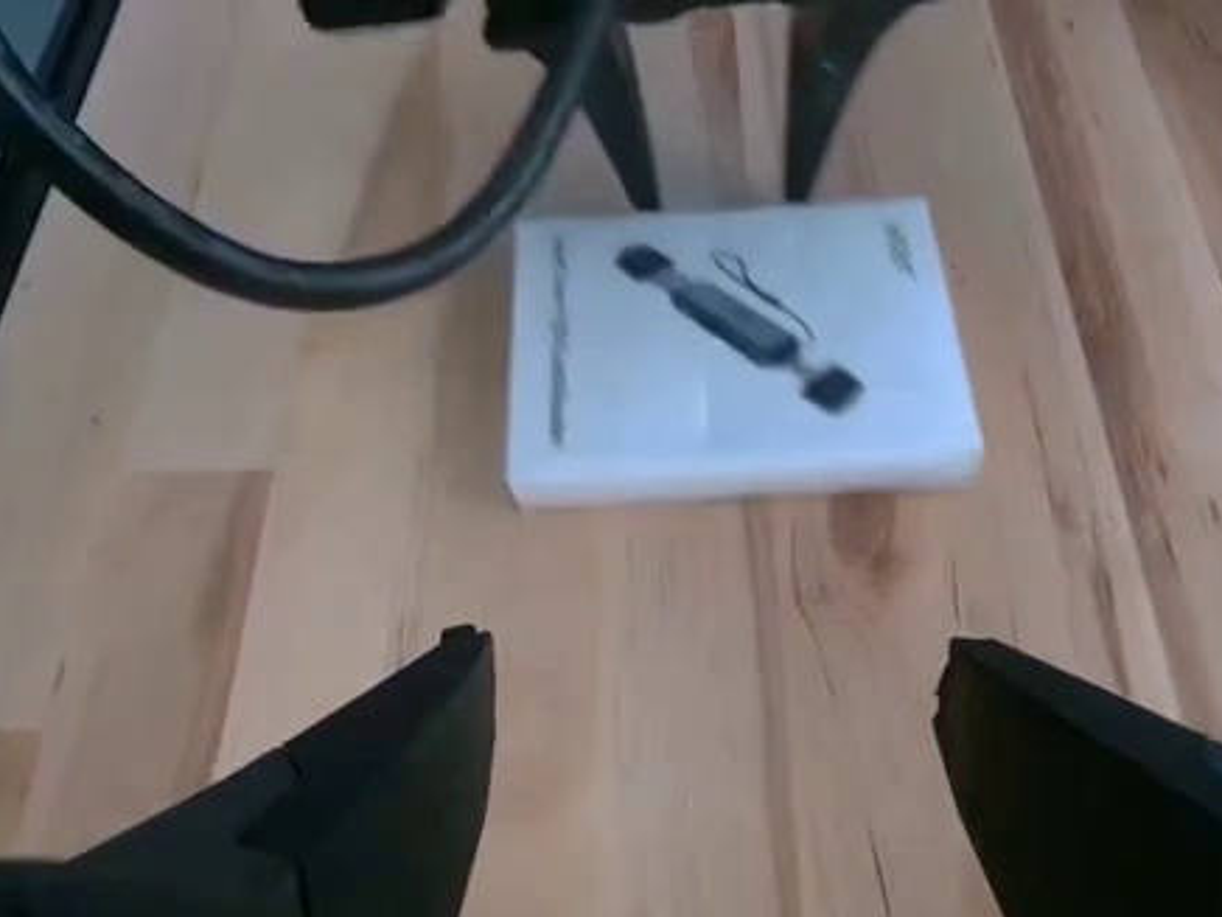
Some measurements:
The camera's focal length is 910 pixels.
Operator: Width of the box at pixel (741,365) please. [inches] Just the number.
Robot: 4.5
